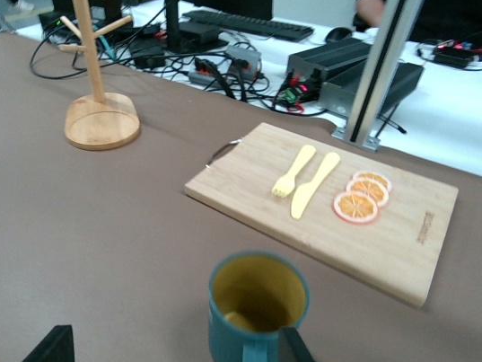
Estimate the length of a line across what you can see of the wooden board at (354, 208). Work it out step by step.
Actual size ~ 32.4 cm
Edge pixels: (233, 148), (440, 250)
Apparent size = sqrt((440 - 233)**2 + (250 - 148)**2) = 231 px
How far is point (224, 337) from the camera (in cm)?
27.6
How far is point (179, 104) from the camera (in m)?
0.740
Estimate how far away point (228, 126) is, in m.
0.671
